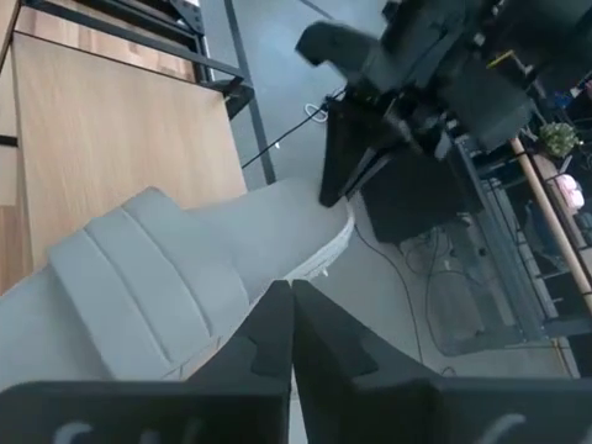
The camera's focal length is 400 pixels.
lens-to-spot at pixel [212, 40] distance (m) = 2.19
the spot at pixel [341, 70] camera range (m) = 0.23
distance camera to the spot at pixel [278, 195] (m) = 0.31
farther from viewpoint the spot at pixel [381, 344] vs the spot at pixel [52, 54] = spot at pixel [52, 54]
the spot at pixel [498, 302] camera distance (m) = 2.87
the spot at pixel [569, 205] camera depth (m) = 2.40
3D dist the spot at pixel [278, 195] to the spot at pixel [498, 302] (m) = 2.98
